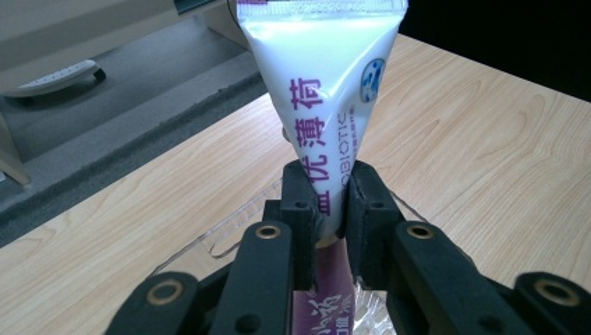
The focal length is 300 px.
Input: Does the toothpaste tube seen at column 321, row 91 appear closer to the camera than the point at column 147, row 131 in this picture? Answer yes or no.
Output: yes
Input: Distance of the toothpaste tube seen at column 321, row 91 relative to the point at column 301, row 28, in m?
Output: roughly 0.016 m
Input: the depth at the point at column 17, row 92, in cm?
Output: roughly 135.6 cm
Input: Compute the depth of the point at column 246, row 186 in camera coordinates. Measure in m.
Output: roughly 0.293 m
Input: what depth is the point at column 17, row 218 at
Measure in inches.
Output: roughly 40.6 in
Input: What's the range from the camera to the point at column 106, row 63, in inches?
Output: roughly 65.4 in
